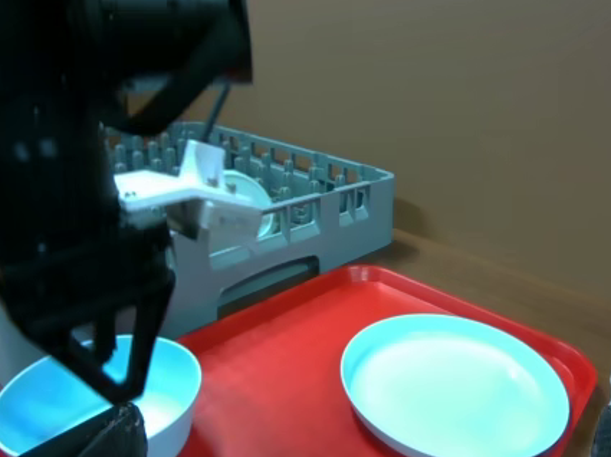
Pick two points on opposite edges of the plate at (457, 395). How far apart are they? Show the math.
Actual size ~ 18.1 cm
Opposite edges: (342, 356), (564, 430)
Size in the image = sqrt((564 - 342)**2 + (430 - 356)**2) = 234 px
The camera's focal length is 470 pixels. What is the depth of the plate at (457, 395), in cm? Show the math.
Depth = focal length * actual size / size in the image = 470 * 18.1 / 234 = 36.4 cm
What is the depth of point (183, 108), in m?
0.20
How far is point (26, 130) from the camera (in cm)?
17.6
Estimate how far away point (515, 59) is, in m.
0.57
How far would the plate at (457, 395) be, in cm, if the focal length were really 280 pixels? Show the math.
Depth = focal length * actual size / size in the image = 280 * 18.1 / 234 = 21.7 cm
